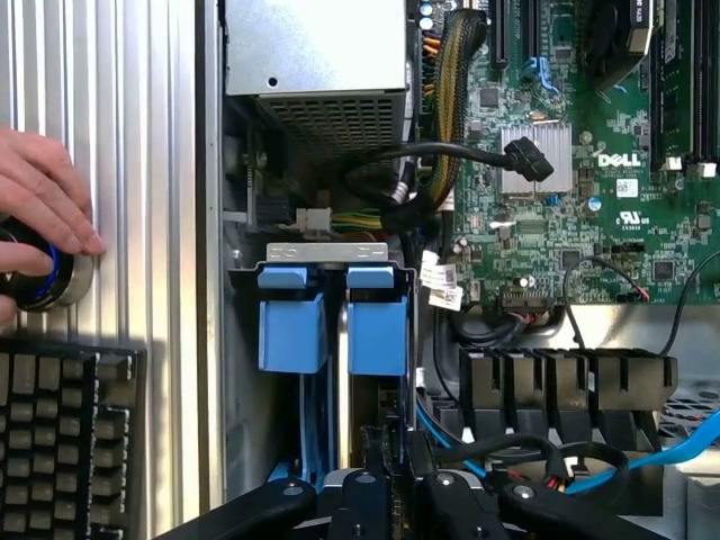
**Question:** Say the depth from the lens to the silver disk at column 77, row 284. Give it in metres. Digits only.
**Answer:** 0.320

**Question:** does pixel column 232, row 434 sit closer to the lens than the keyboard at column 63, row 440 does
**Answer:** Yes.

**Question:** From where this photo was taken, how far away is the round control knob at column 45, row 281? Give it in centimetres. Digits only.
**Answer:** 30.6

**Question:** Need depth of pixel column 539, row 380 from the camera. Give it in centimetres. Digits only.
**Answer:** 21.7

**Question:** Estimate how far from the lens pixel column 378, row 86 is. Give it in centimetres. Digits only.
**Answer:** 15.0

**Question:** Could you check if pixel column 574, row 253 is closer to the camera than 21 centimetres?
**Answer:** No.

